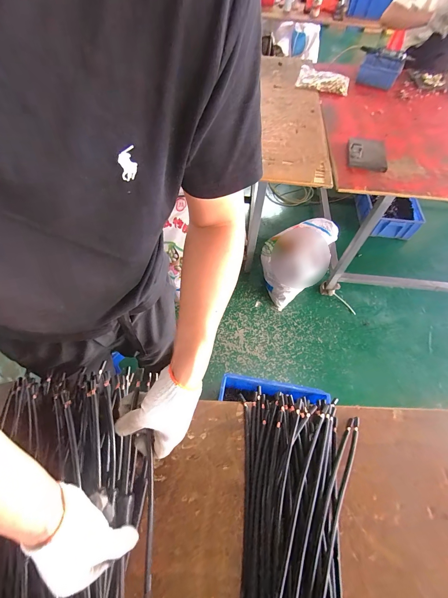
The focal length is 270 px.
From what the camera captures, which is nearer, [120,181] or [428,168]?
[120,181]

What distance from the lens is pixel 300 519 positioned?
0.448m

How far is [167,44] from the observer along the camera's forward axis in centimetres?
18.6

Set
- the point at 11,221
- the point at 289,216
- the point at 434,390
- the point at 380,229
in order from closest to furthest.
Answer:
the point at 11,221 → the point at 434,390 → the point at 380,229 → the point at 289,216

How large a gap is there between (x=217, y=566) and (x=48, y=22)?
2.158ft

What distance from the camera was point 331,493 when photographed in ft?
1.585

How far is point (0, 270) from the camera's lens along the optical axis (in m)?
0.269

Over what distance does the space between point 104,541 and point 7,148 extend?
0.426 m

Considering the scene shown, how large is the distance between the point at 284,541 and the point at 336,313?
1.366m

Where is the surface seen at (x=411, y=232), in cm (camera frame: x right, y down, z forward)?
(134.3, -47.7, 192.2)

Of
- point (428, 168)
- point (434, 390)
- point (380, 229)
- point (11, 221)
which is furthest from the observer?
point (380, 229)

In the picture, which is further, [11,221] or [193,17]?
[11,221]

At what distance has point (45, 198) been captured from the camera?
232 millimetres

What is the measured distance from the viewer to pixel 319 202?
2.139m

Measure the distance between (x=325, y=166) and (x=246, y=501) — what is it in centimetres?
111.7

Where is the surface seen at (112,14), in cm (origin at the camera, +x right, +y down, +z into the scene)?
(-6.9, -17.5, 16.6)

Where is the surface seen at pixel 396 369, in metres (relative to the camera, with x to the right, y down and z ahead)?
(0.938, 0.386, 1.464)

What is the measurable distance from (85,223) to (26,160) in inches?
3.02

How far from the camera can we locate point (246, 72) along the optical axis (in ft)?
0.793

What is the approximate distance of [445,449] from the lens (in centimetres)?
54.4

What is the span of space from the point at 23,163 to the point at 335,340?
155.3 cm

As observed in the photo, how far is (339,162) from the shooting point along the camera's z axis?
3.725ft

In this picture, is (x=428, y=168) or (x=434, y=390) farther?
(x=434, y=390)
